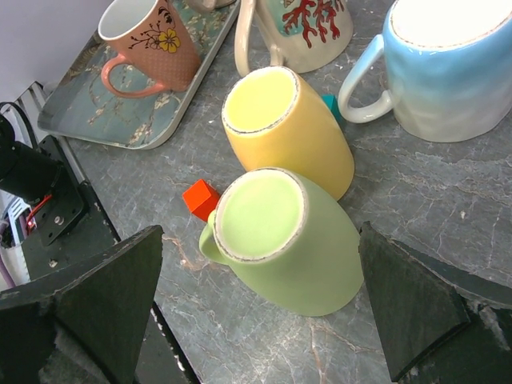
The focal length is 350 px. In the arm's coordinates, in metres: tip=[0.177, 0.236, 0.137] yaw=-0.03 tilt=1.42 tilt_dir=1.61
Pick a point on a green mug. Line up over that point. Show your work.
Green mug: pixel (281, 234)
Where the gripper would land: (283, 252)
Error right in the image ≈ 0.000 m
Error up in the image ≈ 0.010 m
Image right, in the arm's axes = (cos(yaw), sin(yaw)) = (cos(-0.03), sin(-0.03)) = (1.000, -0.030)
Image up, in the arm's axes = (-sin(yaw), cos(yaw)) = (0.030, 1.000)
Move = error right × image right + error up × image up = 0.000 × (1.000, -0.030) + 0.010 × (0.030, 1.000) = (0.000, 0.010) m
Goal = tip + move = (0.177, 0.236) + (0.000, 0.010) = (0.177, 0.246) m
Distance to move = √(0.000² + 0.010²) = 0.010 m
Lined up to begin with (within 0.02 m)? 0.010 < 0.02, so yes
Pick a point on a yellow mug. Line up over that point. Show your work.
Yellow mug: pixel (283, 131)
Where the gripper would land: (283, 252)
Error right in the image ≈ 0.001 m
Error up in the image ≈ 0.079 m
Image right, in the arm's axes = (cos(yaw), sin(yaw)) = (cos(-0.03), sin(-0.03)) = (1.000, -0.030)
Image up, in the arm's axes = (-sin(yaw), cos(yaw)) = (0.030, 1.000)
Move = error right × image right + error up × image up = 0.001 × (1.000, -0.030) + 0.079 × (0.030, 1.000) = (0.003, 0.079) m
Goal = tip + move = (0.177, 0.236) + (0.003, 0.079) = (0.180, 0.315) m
Distance to move = √(0.003² + 0.079²) = 0.079 m
Lined up to begin with (within 0.02 m)? 0.079 ≥ 0.02, so no
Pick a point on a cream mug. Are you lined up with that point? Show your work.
Cream mug: pixel (304, 26)
Where the gripper would land: (283, 252)
Error right in the image ≈ 0.010 m
Error up in the image ≈ 0.231 m
Image right, in the arm's axes = (cos(yaw), sin(yaw)) = (cos(-0.03), sin(-0.03)) = (1.000, -0.030)
Image up, in the arm's axes = (-sin(yaw), cos(yaw)) = (0.030, 1.000)
Move = error right × image right + error up × image up = 0.010 × (1.000, -0.030) + 0.231 × (0.030, 1.000) = (0.017, 0.231) m
Goal = tip + move = (0.177, 0.236) + (0.017, 0.231) = (0.194, 0.467) m
Distance to move = √(0.017² + 0.231²) = 0.232 m
Lined up (within 0.02 m)? 0.232 ≥ 0.02, so no
